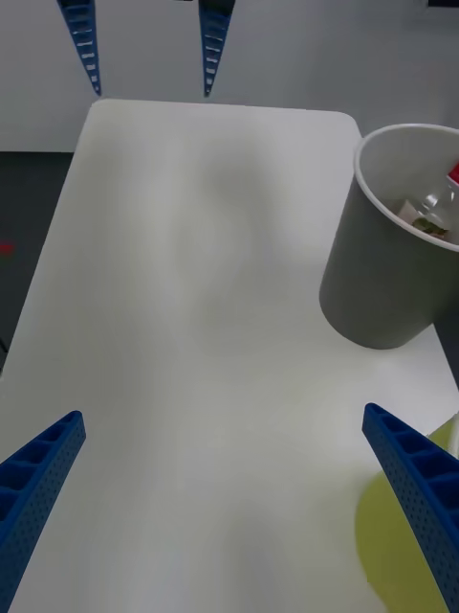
[request] Please tell me whether pixel x=269, y=423 or pixel x=295, y=59 is farther from the camera.
[reply] Pixel x=295, y=59
[request] the depth at pixel x=35, y=315 in cm?
[reply] Roughly 51.4 centimeters
[request] What's the 3D distance pixel x=344, y=505 to pixel x=269, y=423 in cm?
[reply] Roughly 12.1 centimeters
[request] So how far away from us is pixel x=112, y=213 in this picture in cm?
[reply] Roughly 63.8 centimeters
[request] If I'm looking through this camera, how far away is pixel x=344, y=505 in cm?
[reply] Roughly 41.7 centimeters
